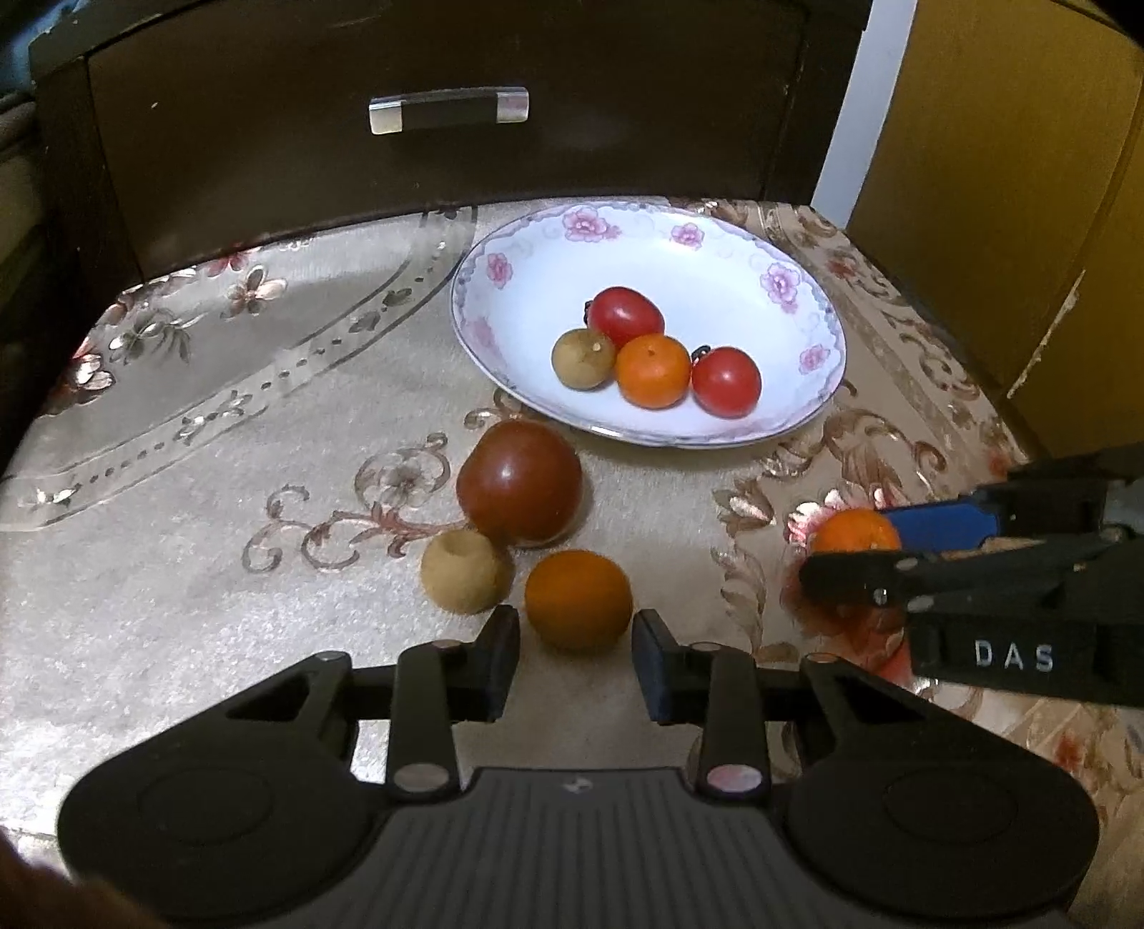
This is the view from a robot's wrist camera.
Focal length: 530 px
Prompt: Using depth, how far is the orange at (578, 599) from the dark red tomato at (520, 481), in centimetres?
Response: About 3.9 cm

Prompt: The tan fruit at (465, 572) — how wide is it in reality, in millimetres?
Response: About 29 mm

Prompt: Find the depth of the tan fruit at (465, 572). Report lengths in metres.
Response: About 0.154 m

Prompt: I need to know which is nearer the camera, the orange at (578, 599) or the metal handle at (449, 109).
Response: The orange

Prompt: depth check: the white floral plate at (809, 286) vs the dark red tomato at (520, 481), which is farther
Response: The white floral plate

